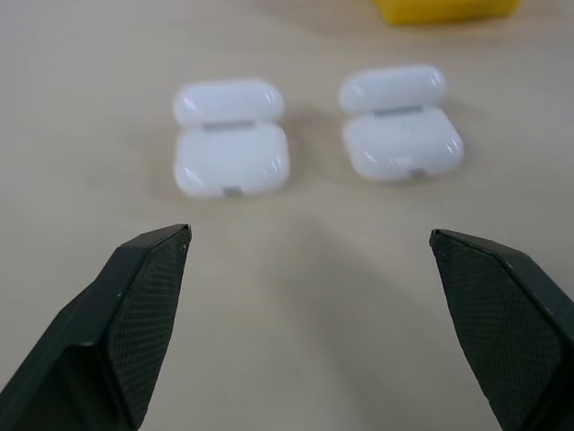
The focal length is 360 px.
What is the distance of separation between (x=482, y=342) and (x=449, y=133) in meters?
0.110

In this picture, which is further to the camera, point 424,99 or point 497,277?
point 424,99

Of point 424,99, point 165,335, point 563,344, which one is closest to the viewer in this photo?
point 563,344

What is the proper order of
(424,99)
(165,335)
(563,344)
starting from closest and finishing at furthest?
(563,344)
(165,335)
(424,99)

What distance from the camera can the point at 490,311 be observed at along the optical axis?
7.3 cm

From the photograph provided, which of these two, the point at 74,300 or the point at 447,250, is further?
the point at 447,250

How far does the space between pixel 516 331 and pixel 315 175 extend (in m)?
0.115

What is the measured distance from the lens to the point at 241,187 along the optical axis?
0.508 ft

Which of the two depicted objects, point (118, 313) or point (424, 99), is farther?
point (424, 99)

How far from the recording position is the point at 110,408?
62mm

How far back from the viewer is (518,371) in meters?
0.065

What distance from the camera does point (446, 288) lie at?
9.5 centimetres

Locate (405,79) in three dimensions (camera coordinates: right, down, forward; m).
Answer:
(0.054, -0.063, 0.167)

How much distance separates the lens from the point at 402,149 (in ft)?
0.515

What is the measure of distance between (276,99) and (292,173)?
1.38 inches

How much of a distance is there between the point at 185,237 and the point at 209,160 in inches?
2.50

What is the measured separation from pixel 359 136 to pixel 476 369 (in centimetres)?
10.8

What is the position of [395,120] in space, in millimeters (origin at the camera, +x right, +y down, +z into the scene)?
(48, -43, 164)

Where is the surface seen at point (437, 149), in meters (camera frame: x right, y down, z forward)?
(0.065, -0.029, 0.158)

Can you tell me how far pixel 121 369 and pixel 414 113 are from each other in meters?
0.155

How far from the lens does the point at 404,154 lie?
15.7cm

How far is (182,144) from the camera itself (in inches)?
6.26

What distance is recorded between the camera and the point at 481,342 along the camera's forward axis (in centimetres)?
7.7
